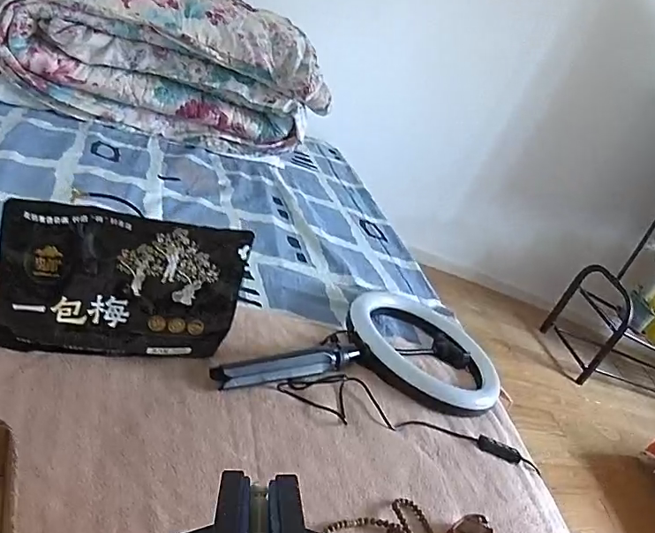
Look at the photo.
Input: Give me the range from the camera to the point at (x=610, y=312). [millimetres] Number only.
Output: 1984
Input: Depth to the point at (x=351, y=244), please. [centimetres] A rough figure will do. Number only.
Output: 108
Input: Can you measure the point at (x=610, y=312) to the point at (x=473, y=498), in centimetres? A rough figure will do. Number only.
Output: 172
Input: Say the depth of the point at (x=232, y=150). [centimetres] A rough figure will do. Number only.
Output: 120
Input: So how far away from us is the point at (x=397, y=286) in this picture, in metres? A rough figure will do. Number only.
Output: 1.01
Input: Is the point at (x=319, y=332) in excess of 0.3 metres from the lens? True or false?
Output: true
